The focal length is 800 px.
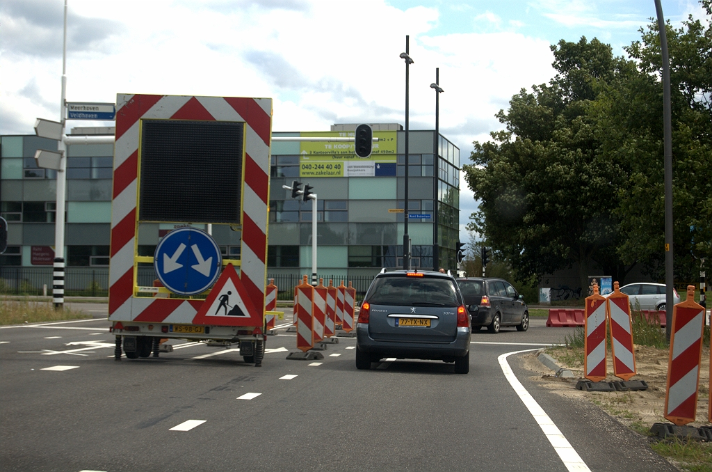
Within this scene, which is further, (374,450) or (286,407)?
(286,407)

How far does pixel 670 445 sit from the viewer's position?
21.4ft

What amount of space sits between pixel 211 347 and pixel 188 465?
35.0 feet

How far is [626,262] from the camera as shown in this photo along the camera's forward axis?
110 feet

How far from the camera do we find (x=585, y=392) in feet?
34.2

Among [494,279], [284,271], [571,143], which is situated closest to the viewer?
[494,279]

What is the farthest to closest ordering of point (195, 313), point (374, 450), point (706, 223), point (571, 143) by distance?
point (571, 143), point (706, 223), point (195, 313), point (374, 450)

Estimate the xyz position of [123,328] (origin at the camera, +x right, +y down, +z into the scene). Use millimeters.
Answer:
(-3402, 1358, 11656)

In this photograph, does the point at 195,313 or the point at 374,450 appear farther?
the point at 195,313

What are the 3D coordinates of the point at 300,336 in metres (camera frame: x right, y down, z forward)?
(-0.95, 1.73, 13.70)

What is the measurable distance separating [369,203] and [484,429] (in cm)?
4382

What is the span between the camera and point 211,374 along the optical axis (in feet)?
35.3

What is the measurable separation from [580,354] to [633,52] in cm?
1438

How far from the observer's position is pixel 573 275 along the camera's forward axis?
168 ft

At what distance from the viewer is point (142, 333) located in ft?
38.0

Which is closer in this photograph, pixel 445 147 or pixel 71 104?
pixel 71 104

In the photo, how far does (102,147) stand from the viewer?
51969mm

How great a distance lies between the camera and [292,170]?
5097cm

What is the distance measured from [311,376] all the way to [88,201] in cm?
4541

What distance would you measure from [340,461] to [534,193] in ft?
129

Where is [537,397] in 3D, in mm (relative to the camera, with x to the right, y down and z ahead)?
(2202, 1956, 9688)

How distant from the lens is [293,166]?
5088 cm

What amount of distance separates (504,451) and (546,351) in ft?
35.0
